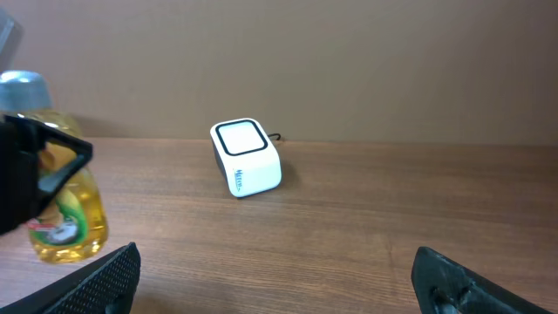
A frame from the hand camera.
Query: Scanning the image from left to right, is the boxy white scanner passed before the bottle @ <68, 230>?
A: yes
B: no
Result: B
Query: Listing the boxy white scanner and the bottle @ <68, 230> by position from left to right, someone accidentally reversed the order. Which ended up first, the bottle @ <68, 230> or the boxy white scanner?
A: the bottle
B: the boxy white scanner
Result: B
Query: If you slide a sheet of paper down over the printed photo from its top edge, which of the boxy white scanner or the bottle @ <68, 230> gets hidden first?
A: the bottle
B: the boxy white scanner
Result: B
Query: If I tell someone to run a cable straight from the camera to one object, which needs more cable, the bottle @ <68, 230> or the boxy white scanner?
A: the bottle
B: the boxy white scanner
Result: B
